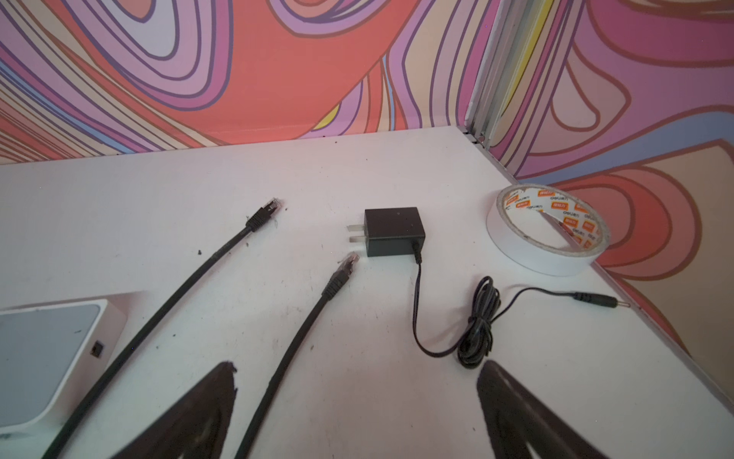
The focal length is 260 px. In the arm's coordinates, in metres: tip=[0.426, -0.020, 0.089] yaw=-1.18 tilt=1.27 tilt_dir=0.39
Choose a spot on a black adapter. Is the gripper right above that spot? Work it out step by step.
Black adapter: at (393, 227)
Spot straight below the gripper: (350, 426)
Offset right in the picture ≈ 0.038 m
Offset up in the picture ≈ 0.127 m
Picture right, in the arm's axes = (cos(yaw), sin(yaw)) = (cos(-1.18), sin(-1.18)) = (0.381, -0.925)
Picture up, in the arm's axes = (-sin(yaw), cos(yaw)) = (0.925, 0.381)
Move = offset right × picture right + offset up × picture up = 0.038 × (0.381, -0.925) + 0.127 × (0.925, 0.381) = (0.132, 0.013) m
Goal = tip + move = (0.426, -0.020) + (0.132, 0.013) = (0.558, -0.007) m
Distance to move = √(0.132² + 0.013²) = 0.133 m
Lined up (within 0.02 m)? 0.133 ≥ 0.02, so no
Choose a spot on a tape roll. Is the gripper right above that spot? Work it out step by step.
Tape roll: at (539, 198)
Spot straight below the gripper: (350, 426)
Offset right in the picture ≈ 0.192 m
Offset up in the picture ≈ 0.172 m
Picture right, in the arm's axes = (cos(yaw), sin(yaw)) = (cos(-1.18), sin(-1.18)) = (0.381, -0.925)
Picture up, in the arm's axes = (-sin(yaw), cos(yaw)) = (0.925, 0.381)
Move = offset right × picture right + offset up × picture up = 0.192 × (0.381, -0.925) + 0.172 × (0.925, 0.381) = (0.232, -0.112) m
Goal = tip + move = (0.426, -0.020) + (0.232, -0.112) = (0.658, -0.132) m
Distance to move = √(0.232² + (-0.112)²) = 0.258 m
Lined up (within 0.02 m)? 0.258 ≥ 0.02, so no
